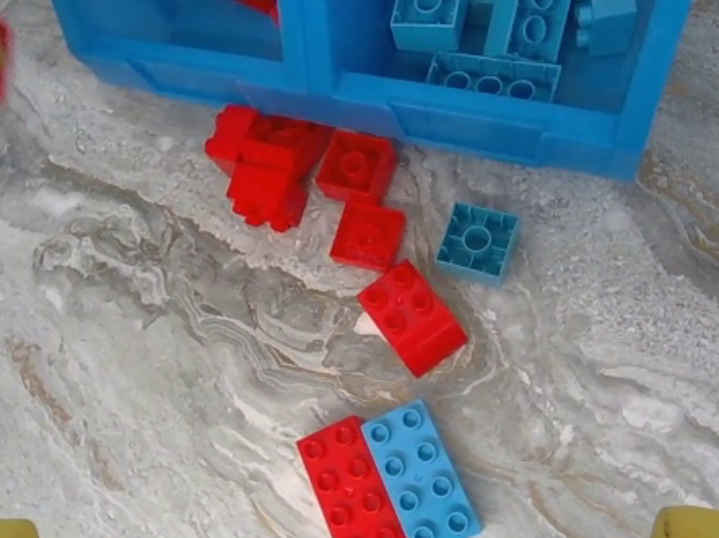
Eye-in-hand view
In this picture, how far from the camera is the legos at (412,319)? Depth: 11.9 inches.
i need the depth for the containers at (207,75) Roughly 12.7 inches.
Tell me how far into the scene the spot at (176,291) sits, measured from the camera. About 14.1 inches.
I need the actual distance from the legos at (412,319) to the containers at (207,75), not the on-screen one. Close to 6.3 inches.
